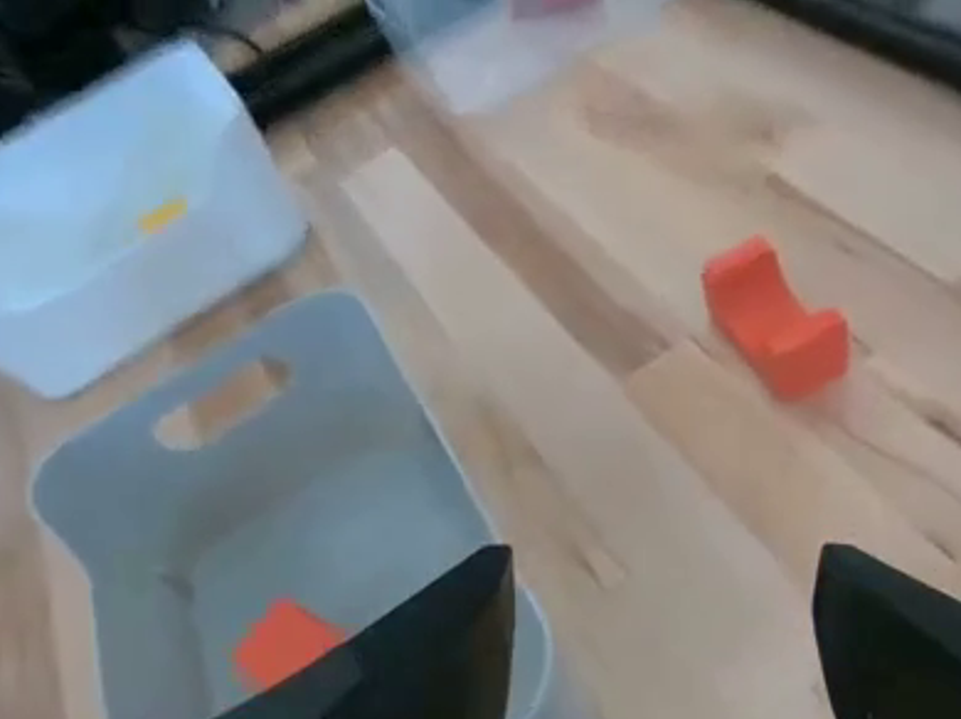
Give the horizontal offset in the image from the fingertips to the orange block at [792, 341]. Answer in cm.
right: 6.3

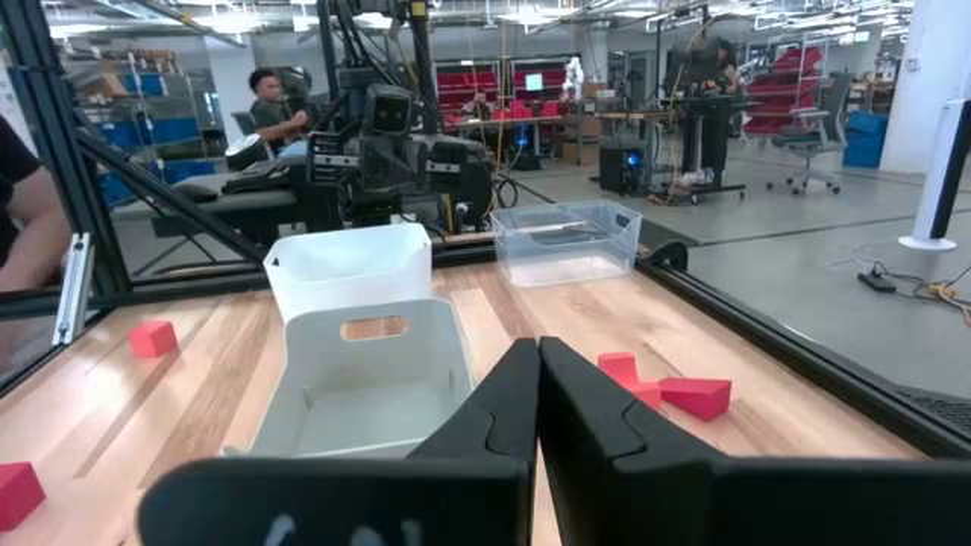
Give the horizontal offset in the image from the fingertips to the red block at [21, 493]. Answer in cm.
left: 32.0

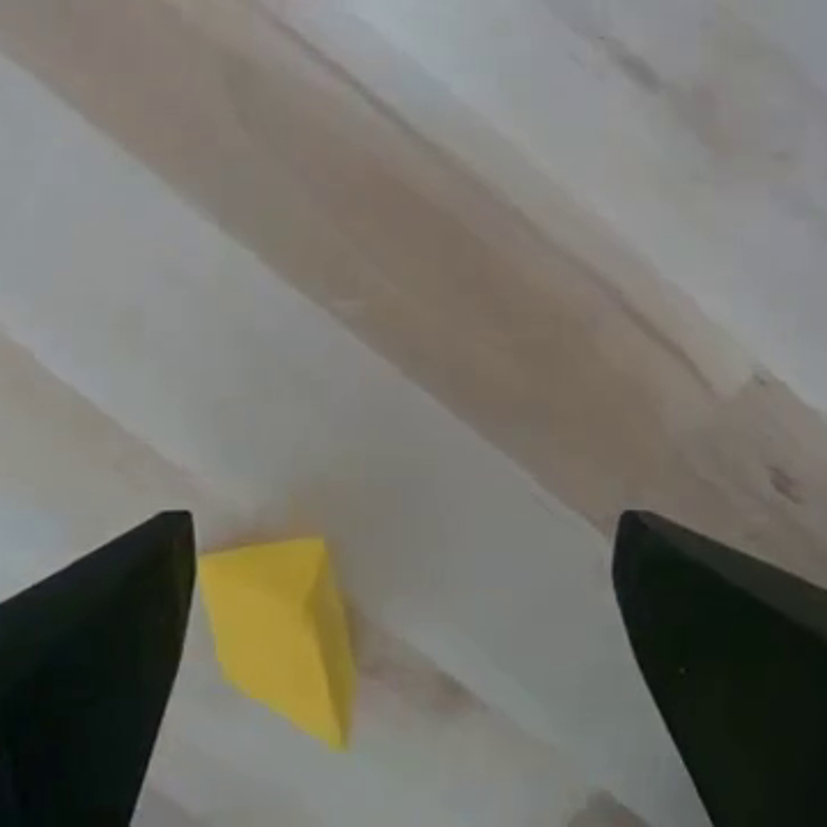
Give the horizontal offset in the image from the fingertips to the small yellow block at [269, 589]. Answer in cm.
left: 2.4

